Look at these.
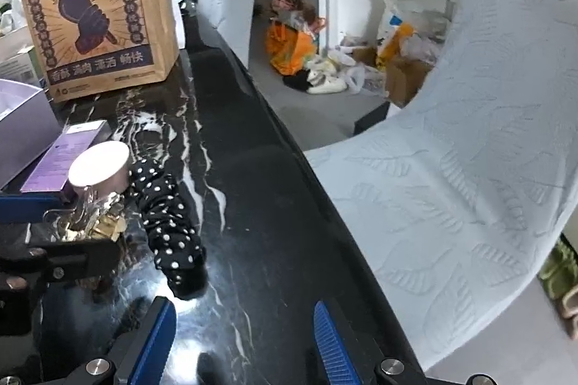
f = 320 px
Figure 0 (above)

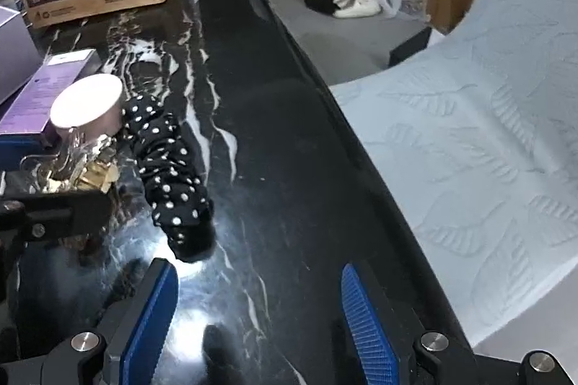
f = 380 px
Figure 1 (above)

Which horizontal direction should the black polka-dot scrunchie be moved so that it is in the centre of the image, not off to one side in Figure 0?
right

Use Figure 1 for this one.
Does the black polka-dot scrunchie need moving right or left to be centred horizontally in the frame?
right

